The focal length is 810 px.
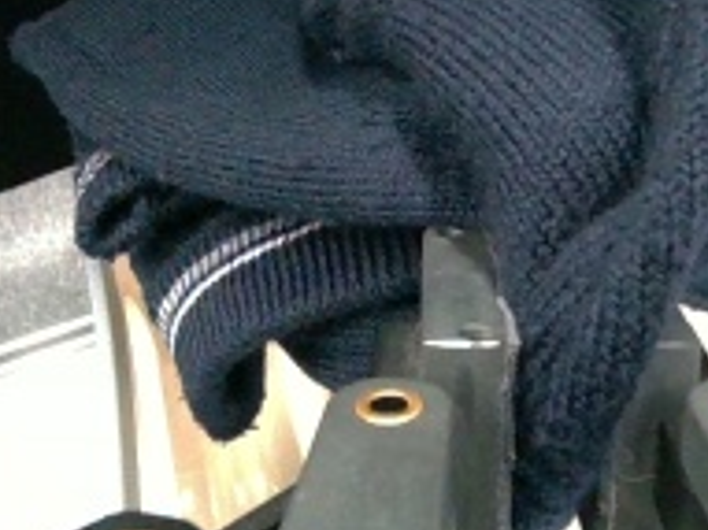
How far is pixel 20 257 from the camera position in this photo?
4.655ft

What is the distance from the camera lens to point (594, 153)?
77 millimetres

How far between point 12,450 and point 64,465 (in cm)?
2.3

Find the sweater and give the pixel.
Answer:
(706, 98)

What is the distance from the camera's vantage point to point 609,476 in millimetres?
80

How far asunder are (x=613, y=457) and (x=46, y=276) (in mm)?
1395

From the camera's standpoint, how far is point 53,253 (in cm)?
140.8

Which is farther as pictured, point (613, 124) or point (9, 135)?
point (9, 135)

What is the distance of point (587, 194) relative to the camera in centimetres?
7.7

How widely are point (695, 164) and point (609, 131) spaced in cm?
1.0

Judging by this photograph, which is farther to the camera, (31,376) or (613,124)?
(31,376)

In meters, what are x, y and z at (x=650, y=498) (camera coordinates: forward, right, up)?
(0.080, 0.030, -0.024)

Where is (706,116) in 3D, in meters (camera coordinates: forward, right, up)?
(0.069, 0.032, 0.013)

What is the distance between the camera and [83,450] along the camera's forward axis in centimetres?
29.7

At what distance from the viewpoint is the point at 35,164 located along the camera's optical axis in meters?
1.30

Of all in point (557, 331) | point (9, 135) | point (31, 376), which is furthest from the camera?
point (9, 135)

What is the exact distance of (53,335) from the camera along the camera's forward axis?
1276 millimetres

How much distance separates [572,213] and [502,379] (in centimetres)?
1.8
